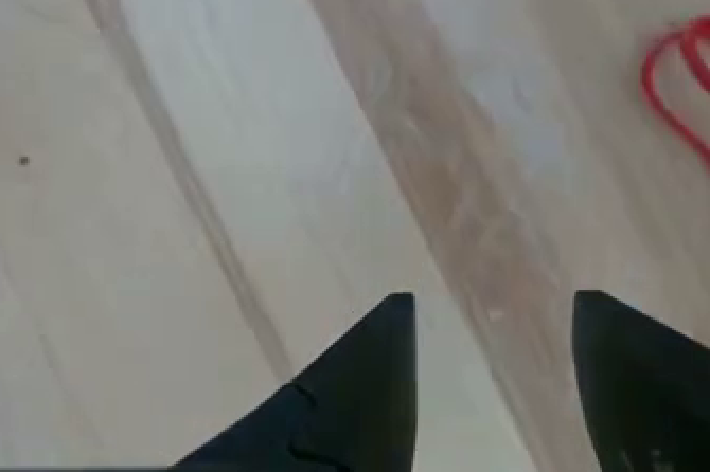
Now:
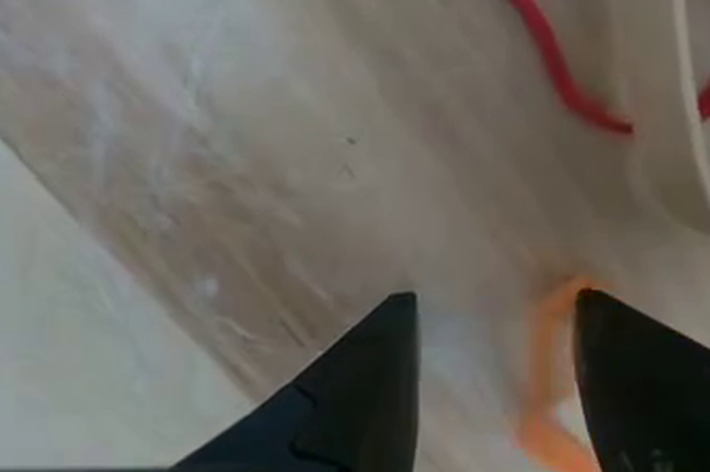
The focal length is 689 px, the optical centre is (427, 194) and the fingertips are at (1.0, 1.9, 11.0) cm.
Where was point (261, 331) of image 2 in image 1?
[521, 350]
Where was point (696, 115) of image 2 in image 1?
out of view
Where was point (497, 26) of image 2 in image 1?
[707, 192]
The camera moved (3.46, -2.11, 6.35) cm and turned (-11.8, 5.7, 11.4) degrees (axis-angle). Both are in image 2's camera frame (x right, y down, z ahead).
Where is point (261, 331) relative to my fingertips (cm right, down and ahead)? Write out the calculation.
Same point in image 1: (521, 350)
Lens distortion: small
Corrected for the turn = (521, 350) rotated by (11.8, -5.7, -11.4) degrees = (465, 191)
Shift in x = 465 - 261 = 204 px
Pixels from centre = 465 - 427 = 38 px
Depth = (focal length * move right - pixels from centre * move ahead) / shift = (689 * 3.46 - 38 * 6.35) / 204 = (2383.94 - 241.3) / 204 = 2142.64 / 204 = 10.5 cm
Right of the camera = (x - centre x) * depth / focal length = (261 - 427) * 10.5 / 689 = -2.5 cm
Down from the camera = (y - centre y) * depth / focal length = (331 - 194) * 10.5 / 689 = 2.1 cm
From the fingertips = (right, down, depth) - fingertips = (-2.5, 2.1, 10.5) - (1.0, 1.9, 11.0) = (-3.5, 0.2, -0.5) cm
Between the fingers? maybe
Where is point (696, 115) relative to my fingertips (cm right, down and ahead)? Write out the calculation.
Same point in image 1: out of view, so can't triangulate
Estimated depth: about 9.2 cm
Right of the camera = (x - centre x) * depth / focal length = (696 - 427) * 9.2 / 689 = 3.6 cm
Down from the camera = (y - centre y) * depth / focal length = (115 - 194) * 9.2 / 689 = -1.1 cm
From the fingertips = (right, down, depth) - fingertips = (3.6, -1.1, 9.2) - (1.0, 1.9, 11.0) = (2.6, -3.0, -1.8) cm
Between the fingers? no
